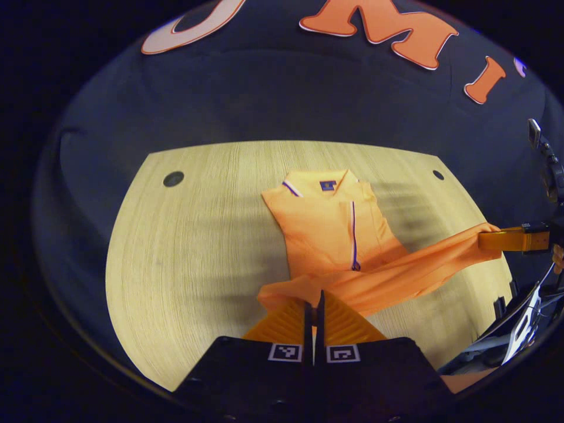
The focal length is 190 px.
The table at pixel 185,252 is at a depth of 30.6 centimetres.
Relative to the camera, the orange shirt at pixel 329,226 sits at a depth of 34.4 centimetres.
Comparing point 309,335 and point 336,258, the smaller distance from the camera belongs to point 309,335.
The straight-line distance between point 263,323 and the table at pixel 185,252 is 26.7 centimetres.
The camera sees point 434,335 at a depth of 18.6 centimetres.
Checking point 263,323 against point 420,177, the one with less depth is point 263,323.
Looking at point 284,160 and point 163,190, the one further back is point 284,160.
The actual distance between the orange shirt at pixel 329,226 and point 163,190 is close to 40.2 centimetres.
